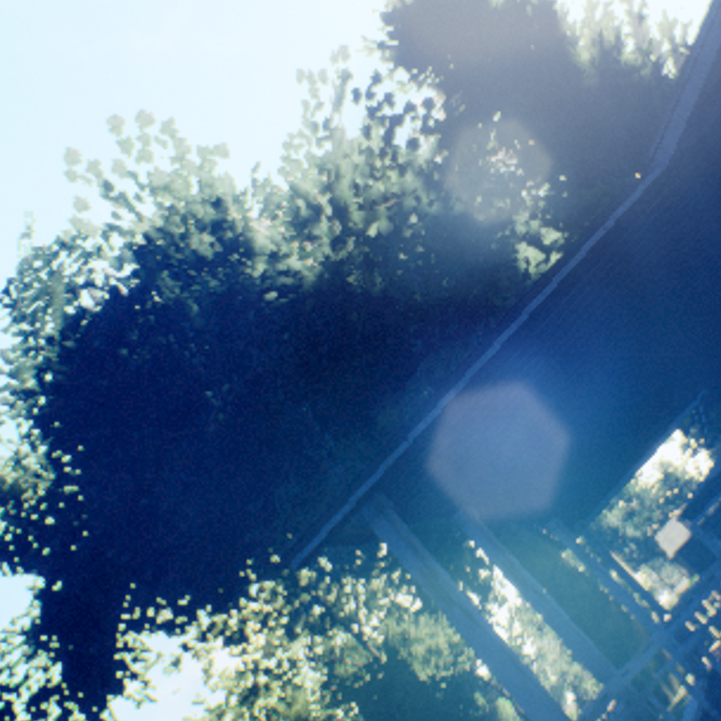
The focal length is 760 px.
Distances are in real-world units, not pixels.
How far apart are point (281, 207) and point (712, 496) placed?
32.7 m

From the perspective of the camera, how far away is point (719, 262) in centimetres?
942

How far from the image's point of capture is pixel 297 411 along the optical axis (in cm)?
2321

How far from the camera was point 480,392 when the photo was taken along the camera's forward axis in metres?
6.92

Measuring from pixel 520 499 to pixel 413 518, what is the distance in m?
22.0

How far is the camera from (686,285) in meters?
9.12

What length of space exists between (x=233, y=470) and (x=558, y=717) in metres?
19.5

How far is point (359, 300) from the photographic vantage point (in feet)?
91.5

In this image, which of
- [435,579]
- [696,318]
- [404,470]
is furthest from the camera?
[696,318]

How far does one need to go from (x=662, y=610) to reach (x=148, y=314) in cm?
2108

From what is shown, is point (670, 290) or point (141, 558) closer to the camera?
point (670, 290)

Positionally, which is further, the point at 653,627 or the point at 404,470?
the point at 653,627

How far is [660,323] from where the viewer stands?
9505 millimetres

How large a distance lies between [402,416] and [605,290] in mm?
21785

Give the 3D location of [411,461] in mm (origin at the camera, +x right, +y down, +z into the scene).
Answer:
(503, 880, 6970)

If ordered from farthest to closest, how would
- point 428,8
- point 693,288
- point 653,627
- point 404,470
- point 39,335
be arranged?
point 39,335
point 428,8
point 653,627
point 693,288
point 404,470

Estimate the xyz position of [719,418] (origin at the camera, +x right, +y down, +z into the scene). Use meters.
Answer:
(9.37, 1.51, 18.65)

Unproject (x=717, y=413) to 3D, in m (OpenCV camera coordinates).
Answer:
(9.36, 1.40, 18.75)

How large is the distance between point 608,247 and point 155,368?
21591 millimetres

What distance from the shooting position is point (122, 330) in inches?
946

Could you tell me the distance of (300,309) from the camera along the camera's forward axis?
26361 mm

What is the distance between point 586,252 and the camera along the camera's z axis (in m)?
5.96

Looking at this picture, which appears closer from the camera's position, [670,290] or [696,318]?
[670,290]
